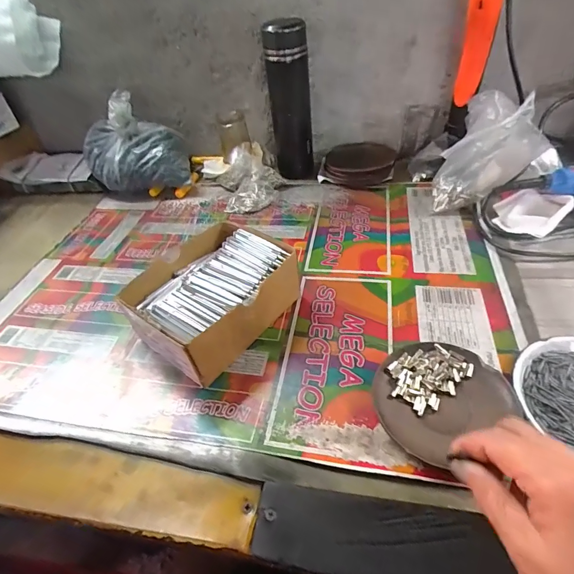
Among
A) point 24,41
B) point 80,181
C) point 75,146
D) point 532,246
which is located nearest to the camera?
point 532,246

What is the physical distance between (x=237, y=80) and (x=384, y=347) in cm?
51.7

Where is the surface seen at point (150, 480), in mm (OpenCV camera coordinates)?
(-113, 159, 299)

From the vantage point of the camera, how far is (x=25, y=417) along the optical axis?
353 millimetres

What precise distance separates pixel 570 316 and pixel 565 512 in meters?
0.28

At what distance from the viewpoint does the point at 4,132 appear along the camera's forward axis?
0.64 meters

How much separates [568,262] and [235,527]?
46.0 cm

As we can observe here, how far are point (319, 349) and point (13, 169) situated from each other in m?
0.67

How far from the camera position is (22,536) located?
68.1 cm

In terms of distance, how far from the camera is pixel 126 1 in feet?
1.88

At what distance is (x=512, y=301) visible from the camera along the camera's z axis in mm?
396

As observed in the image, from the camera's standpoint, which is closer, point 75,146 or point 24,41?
point 24,41

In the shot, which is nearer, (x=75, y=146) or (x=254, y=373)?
(x=254, y=373)

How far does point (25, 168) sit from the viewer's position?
663mm

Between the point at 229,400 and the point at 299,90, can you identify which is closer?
the point at 229,400

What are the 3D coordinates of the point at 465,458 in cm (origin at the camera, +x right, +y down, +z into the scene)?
(11.3, 10.9, 23.0)

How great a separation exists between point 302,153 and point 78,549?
869mm

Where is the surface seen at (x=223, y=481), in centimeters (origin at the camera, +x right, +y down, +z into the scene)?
(-5.1, 15.6, 29.0)

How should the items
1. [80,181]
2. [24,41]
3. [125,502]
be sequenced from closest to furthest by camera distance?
1. [125,502]
2. [24,41]
3. [80,181]

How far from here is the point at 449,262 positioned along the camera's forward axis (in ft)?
1.48

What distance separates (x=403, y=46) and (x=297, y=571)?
662 millimetres

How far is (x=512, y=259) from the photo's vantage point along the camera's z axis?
0.45 meters

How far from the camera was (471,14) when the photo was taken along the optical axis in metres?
0.47
